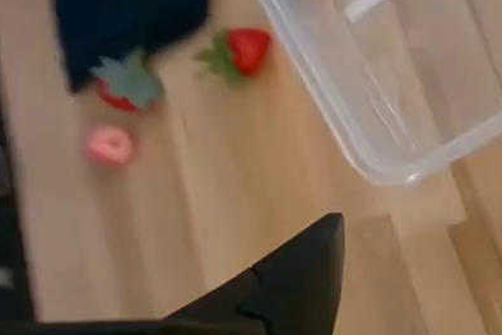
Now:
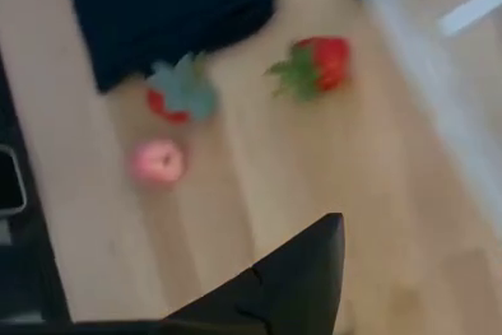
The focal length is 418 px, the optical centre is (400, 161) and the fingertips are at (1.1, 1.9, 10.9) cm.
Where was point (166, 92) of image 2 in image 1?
[111, 80]
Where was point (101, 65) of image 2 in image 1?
[69, 66]
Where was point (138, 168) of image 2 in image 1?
[91, 151]
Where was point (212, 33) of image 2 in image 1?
[155, 31]
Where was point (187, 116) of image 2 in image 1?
[135, 104]
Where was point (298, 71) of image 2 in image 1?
[223, 60]
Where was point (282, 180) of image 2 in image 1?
[213, 158]
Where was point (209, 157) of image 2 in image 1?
[155, 141]
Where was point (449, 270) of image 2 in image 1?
[357, 238]
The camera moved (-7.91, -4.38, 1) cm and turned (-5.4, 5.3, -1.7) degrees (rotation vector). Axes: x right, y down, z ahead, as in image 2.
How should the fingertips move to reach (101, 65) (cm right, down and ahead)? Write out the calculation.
In image 1: (69, 66)
Lens distortion: small
Corrected for the turn = (69, 66) rotated by (5.4, -5.3, 1.7) degrees = (-6, 2)
Disparity in x = -6 − 101 = -107 px
Pixels from centre = -6 − 400 = -406 px
Depth = (focal length × move right − pixels from centre × move ahead) ÷ disparity = (418 × (-7.91) − (-406) × 1) ÷ (-107) = (-3306.38 − (-406)) ÷ (-107) = -2900.38 ÷ (-107) = 27.1 cm
Right of the camera ≈ -19.7 cm
Down from the camera ≈ -6.3 cm
From the fingertips = (right, down, depth) − fingertips = (-19.7, -6.3, 27.1) − (1.1, 1.9, 10.9) = (-20.8, -8.2, 16.2) cm
Between the fingers? no
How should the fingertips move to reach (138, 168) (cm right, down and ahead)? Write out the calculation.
In image 1: (91, 151)
Lens distortion: small
Corrected for the turn = (91, 151) rotated by (5.4, -5.3, 1.7) degrees = (25, 98)
Disparity in x = 25 − 138 = -113 px
Pixels from centre = 25 − 400 = -375 px
Depth = (focal length × move right − pixels from centre × move ahead) ÷ disparity = (418 × (-7.91) − (-375) × 1) ÷ (-113) = (-3306.38 − (-375)) ÷ (-113) = -2931.38 ÷ (-113) = 25.9 cm
Right of the camera ≈ -16.4 cm
Down from the camera ≈ 0.5 cm
From the fingertips = (right, down, depth) − fingertips = (-16.4, 0.5, 25.9) − (1.1, 1.9, 10.9) = (-17.5, -1.4, 15.0) cm
Between the fingers? no
